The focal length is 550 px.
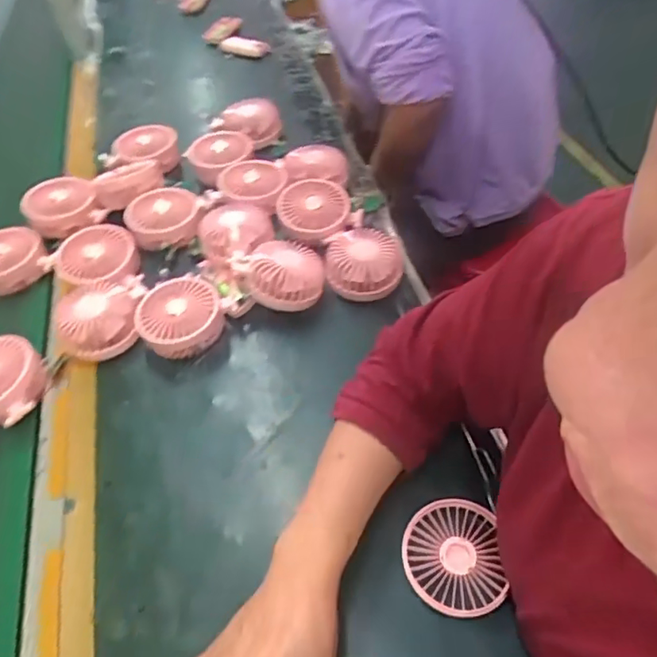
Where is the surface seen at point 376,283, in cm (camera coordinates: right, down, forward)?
(5.4, -5.1, 61.2)

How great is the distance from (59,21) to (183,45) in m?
0.24

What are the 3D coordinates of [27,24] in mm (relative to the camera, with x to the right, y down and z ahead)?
(-586, -592, 1068)

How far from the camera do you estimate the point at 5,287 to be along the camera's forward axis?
0.67 metres

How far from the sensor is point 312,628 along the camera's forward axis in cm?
36.0

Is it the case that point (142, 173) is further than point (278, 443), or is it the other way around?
point (142, 173)

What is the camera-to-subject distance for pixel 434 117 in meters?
0.73

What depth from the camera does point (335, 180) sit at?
2.333 ft

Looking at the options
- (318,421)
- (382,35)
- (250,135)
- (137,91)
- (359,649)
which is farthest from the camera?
(137,91)

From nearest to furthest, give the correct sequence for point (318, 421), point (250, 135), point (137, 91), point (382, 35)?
1. point (318, 421)
2. point (382, 35)
3. point (250, 135)
4. point (137, 91)

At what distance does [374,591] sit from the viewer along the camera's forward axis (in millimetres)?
423

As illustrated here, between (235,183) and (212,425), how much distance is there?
12.85 inches

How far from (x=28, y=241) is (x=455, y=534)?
60.8 centimetres

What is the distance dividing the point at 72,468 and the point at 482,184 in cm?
68.8

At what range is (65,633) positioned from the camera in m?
0.42

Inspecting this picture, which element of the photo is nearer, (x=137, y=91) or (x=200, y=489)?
(x=200, y=489)

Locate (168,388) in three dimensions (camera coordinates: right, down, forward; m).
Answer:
(-0.167, 0.063, 0.573)

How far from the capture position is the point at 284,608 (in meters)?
0.36

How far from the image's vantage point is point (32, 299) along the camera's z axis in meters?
0.69

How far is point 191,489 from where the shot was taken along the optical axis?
49.3 centimetres

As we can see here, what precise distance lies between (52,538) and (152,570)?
0.10 metres

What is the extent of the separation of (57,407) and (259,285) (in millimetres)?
237

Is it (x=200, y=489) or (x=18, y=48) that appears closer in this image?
(x=200, y=489)
